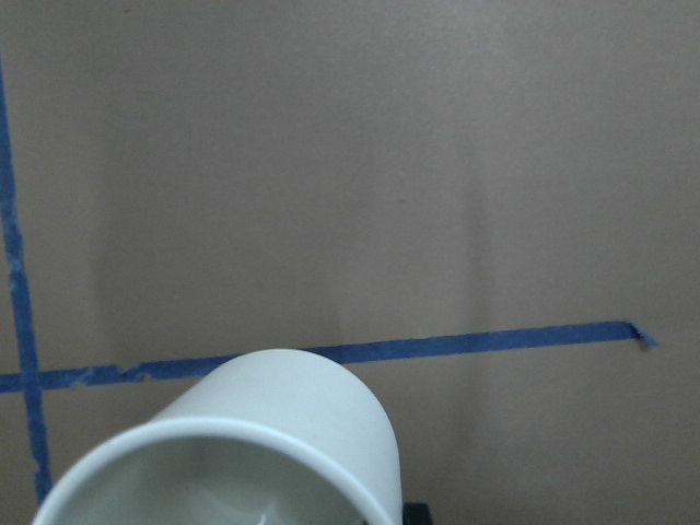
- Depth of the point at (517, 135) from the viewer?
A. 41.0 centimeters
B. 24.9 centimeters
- B. 24.9 centimeters
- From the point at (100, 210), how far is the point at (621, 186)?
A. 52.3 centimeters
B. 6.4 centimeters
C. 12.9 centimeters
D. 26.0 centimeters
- D. 26.0 centimeters
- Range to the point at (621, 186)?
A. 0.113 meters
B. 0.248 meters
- B. 0.248 meters
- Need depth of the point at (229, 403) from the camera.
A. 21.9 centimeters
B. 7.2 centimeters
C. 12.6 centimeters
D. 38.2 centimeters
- C. 12.6 centimeters
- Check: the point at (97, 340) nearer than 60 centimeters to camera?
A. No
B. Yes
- B. Yes
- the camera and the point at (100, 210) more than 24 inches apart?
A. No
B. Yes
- A. No
